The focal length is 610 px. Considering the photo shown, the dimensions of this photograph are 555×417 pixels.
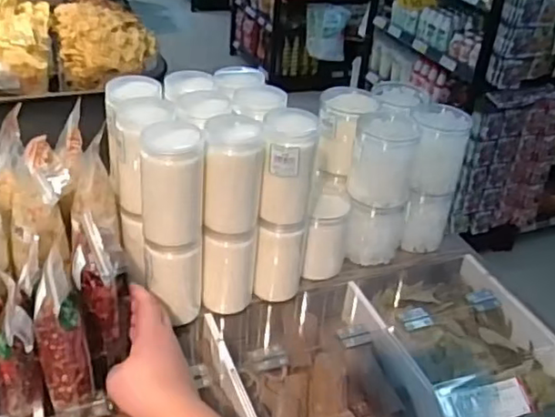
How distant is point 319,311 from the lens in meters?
0.87

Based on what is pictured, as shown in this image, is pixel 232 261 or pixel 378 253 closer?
pixel 232 261

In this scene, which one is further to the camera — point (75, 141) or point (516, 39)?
point (516, 39)

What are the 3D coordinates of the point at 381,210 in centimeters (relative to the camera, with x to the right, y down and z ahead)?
(13.9, 0.3, 81.2)

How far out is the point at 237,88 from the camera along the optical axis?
72.1 centimetres

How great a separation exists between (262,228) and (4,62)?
5.993ft

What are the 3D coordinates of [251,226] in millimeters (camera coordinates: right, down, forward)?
(-29, 20, 701)

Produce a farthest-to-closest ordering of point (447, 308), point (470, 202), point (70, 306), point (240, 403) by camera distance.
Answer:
point (470, 202) → point (447, 308) → point (240, 403) → point (70, 306)

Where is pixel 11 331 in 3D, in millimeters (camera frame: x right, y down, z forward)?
(-236, 109, 556)

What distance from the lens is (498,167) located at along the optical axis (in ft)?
7.85

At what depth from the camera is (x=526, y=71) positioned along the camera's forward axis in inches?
82.87

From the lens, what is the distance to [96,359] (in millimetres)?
639

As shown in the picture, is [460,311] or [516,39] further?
[516,39]

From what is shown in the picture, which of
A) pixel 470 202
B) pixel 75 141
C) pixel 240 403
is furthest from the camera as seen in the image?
pixel 470 202

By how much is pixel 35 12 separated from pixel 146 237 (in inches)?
76.13

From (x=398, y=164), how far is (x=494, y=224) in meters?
1.98

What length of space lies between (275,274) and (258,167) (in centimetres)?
16.1

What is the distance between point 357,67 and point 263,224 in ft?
7.32

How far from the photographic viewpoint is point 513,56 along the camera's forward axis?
2.04m

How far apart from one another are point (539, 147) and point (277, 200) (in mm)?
1994

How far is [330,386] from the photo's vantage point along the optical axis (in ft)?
2.29

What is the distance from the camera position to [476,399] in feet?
2.24

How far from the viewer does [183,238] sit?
666 mm
